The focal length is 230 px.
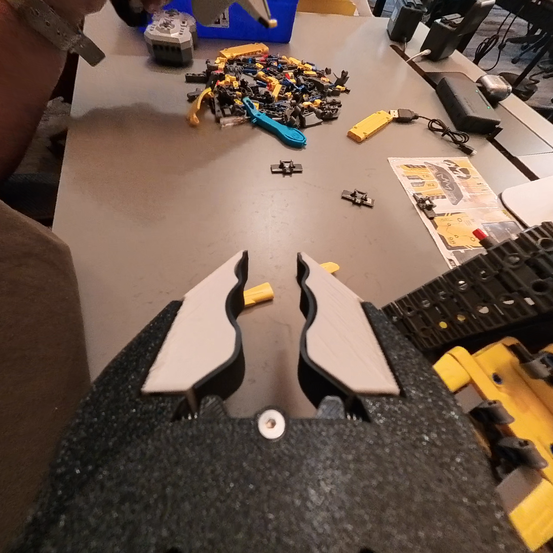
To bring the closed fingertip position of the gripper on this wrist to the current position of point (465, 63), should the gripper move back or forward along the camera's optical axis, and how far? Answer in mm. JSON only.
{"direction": "forward", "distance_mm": 351}

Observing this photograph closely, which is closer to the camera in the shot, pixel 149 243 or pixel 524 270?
pixel 524 270

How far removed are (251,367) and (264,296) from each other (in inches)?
2.20

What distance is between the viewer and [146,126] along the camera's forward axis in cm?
28.7

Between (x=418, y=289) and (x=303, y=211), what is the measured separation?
14.2cm

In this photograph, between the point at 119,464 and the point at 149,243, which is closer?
the point at 119,464

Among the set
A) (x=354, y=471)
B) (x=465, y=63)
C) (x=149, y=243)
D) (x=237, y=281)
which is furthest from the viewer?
(x=465, y=63)

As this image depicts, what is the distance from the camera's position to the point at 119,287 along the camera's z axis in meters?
0.190

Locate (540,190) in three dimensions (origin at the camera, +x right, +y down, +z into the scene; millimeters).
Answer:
(357, -117, 314)

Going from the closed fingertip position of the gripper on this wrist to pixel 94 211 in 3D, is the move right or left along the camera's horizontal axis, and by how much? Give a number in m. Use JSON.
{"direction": "left", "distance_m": 0.173}

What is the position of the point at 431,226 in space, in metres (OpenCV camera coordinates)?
(0.176, -0.057, 0.264)

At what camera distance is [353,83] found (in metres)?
0.400

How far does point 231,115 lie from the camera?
1.034 ft

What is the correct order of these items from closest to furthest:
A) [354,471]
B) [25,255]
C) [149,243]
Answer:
[354,471]
[25,255]
[149,243]

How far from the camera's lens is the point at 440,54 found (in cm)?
47.6

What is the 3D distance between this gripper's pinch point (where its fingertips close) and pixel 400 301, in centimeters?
9.6

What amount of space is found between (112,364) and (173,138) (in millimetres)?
298

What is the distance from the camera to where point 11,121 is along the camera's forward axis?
257 mm

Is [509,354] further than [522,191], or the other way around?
[522,191]

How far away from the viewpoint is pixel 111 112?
0.956ft

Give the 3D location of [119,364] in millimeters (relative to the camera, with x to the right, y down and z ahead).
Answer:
(-47, 26, 69)

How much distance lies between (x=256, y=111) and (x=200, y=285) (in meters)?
0.303

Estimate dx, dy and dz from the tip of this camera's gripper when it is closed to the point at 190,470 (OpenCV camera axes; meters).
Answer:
(-0.017, 0.052, -0.108)

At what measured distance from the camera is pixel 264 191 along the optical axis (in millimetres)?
260

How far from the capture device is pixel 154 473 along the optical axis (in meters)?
0.045

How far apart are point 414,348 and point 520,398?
9.0 centimetres

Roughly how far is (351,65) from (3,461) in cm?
64.0
